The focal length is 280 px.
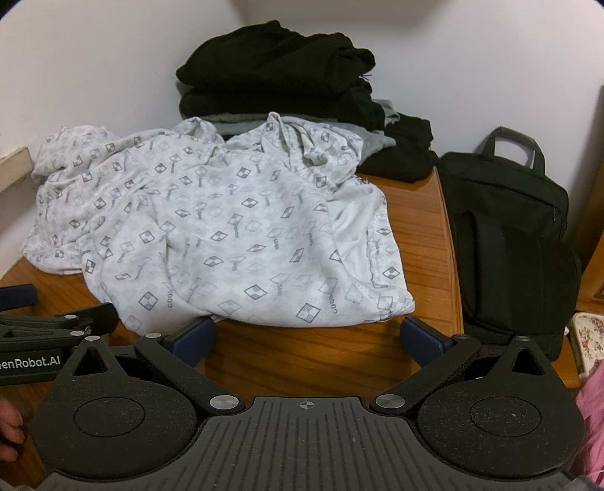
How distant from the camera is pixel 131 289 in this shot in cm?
13.6

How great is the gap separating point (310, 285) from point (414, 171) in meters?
0.231

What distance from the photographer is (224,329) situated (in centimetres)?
15.4

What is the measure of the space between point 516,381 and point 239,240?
0.178 meters

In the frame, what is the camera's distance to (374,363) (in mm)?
137

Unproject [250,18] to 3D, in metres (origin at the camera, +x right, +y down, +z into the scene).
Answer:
(-0.130, -0.537, 0.494)

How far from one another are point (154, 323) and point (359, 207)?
0.558 ft

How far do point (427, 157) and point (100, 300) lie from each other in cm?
39.5

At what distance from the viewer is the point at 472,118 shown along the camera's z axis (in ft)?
1.689

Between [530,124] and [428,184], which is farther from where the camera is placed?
[530,124]

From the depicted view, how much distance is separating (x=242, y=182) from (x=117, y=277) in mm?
130

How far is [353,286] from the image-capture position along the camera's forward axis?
141 millimetres

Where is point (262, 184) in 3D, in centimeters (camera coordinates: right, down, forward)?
(-3.6, -5.4, 23.1)

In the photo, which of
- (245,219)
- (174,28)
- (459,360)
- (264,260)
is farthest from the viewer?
(174,28)

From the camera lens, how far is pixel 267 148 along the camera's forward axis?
299mm

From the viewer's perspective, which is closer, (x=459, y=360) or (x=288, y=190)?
(x=459, y=360)

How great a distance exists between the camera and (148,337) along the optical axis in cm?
8.5

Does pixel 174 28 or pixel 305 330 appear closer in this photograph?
pixel 305 330

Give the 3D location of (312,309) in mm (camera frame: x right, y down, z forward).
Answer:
(3, 30, 140)

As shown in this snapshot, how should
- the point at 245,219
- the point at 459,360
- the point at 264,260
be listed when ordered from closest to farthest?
the point at 459,360 < the point at 264,260 < the point at 245,219

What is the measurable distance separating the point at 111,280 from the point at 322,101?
0.318 m

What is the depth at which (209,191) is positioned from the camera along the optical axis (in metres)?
0.227

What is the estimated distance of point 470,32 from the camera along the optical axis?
39.6 cm
